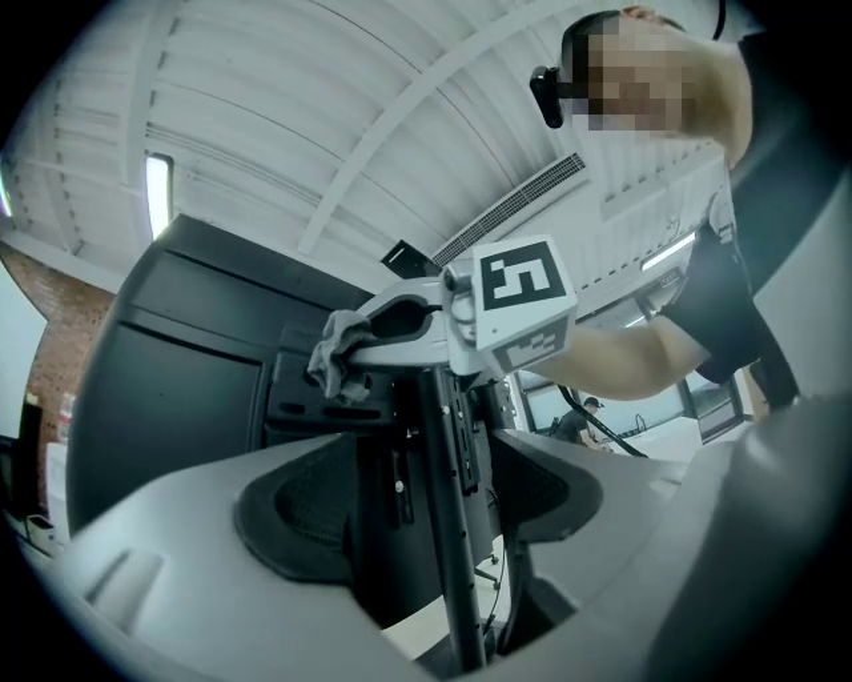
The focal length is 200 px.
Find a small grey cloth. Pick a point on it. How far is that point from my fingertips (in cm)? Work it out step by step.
Where the fingertips would meet: at (438, 430), depth: about 11.0 cm
Small grey cloth: at (348, 328), depth: about 15.5 cm
Forward = object depth - fingertip depth = 15.5 - 11.0 = 4.5 cm
Right of the fingertips: about -6.9 cm
Down from the fingertips: about -6.1 cm
Total distance = sqrt(forward^2 + right^2 + down^2) = sqrt(4.5^2 + (-6.9)^2 + (-6.1)^2) = 10.3 cm
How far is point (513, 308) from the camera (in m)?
0.12
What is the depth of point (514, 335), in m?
0.11
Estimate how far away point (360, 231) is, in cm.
155.8
